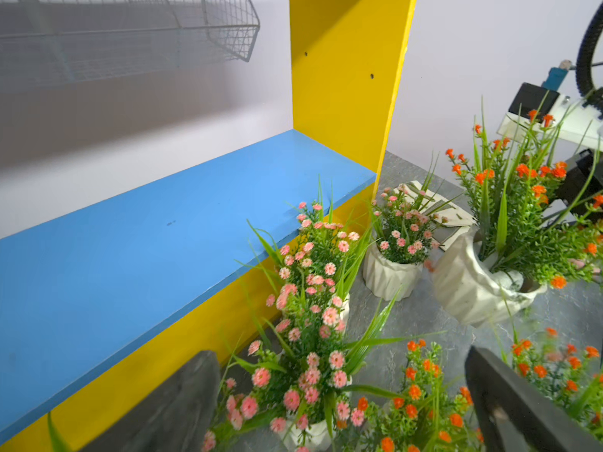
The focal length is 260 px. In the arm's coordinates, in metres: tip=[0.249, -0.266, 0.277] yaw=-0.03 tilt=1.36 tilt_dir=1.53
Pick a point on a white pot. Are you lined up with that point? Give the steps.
White pot: at (387, 275)
Where the gripper would land if lowered vertically: (324, 449)
Gap right in the image ≈ 0.088 m
Gap up in the image ≈ 0.206 m
Image right, in the arm's axes = (cos(yaw), sin(yaw)) = (cos(-0.03), sin(-0.03)) = (1.000, -0.030)
Image up, in the arm's axes = (-sin(yaw), cos(yaw)) = (0.030, 1.000)
Move = gap right · image right + gap up · image up = 0.088 · (1.000, -0.030) + 0.206 · (0.030, 1.000) = (0.094, 0.203) m
Target = tip + move = (0.249, -0.266) + (0.094, 0.203) = (0.343, -0.063) m
Length of the move = √(0.094² + 0.203²) = 0.224 m
Lined up (within 0.02 m)? 0.224 ≥ 0.02, so no
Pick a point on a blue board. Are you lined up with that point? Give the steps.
Blue board: at (77, 287)
Where the gripper would land if lowered vertically: (324, 449)
Gap right in the image ≈ -0.231 m
Gap up in the image ≈ 0.103 m
Image right, in the arm's axes = (cos(yaw), sin(yaw)) = (cos(-0.03), sin(-0.03)) = (1.000, -0.030)
Image up, in the arm's axes = (-sin(yaw), cos(yaw)) = (0.030, 1.000)
Move = gap right · image right + gap up · image up = -0.231 · (1.000, -0.030) + 0.103 · (0.030, 1.000) = (-0.228, 0.110) m
Target = tip + move = (0.249, -0.266) + (-0.228, 0.110) = (0.021, -0.156) m
Length of the move = √((-0.228)² + 0.110²) = 0.253 m
Lined up (within 0.02 m)? 0.253 ≥ 0.02, so no
